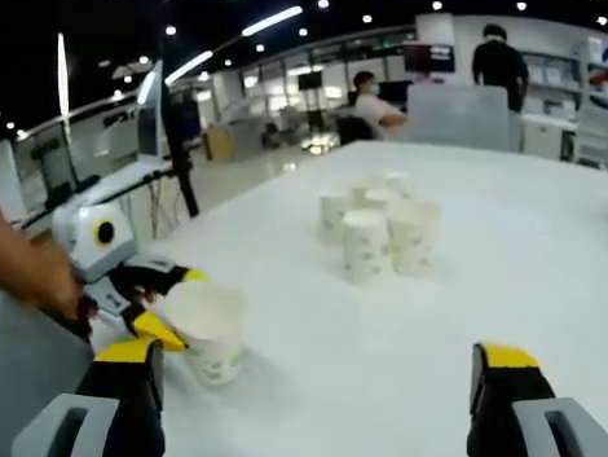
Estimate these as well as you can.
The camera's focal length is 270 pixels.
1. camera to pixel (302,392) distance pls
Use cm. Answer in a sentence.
The estimated depth of pixel (302,392) from the camera is 21.5 centimeters.
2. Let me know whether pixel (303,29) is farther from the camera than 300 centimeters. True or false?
true
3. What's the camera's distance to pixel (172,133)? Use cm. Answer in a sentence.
From the lens, pixel (172,133) is about 67.8 centimeters away.
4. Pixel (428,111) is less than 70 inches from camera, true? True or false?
true
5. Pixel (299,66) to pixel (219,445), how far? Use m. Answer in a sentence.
The vector from pixel (299,66) to pixel (219,445) has a length of 6.108 meters.
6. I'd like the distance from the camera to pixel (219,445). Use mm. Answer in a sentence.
Pixel (219,445) lies at roughly 169 millimeters from the camera.
